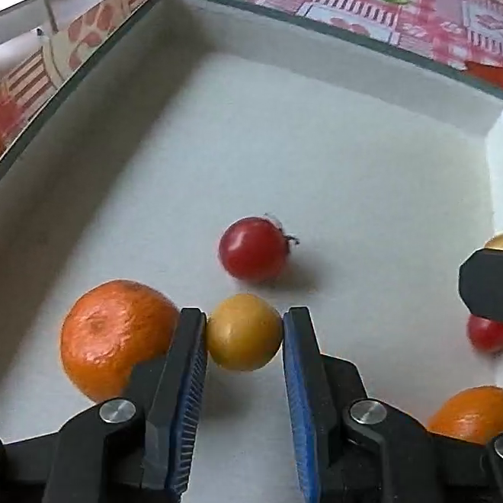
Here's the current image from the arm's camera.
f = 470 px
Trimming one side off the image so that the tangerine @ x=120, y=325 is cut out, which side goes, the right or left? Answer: Left.
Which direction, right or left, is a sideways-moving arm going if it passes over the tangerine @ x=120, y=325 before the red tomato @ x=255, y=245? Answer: Right.
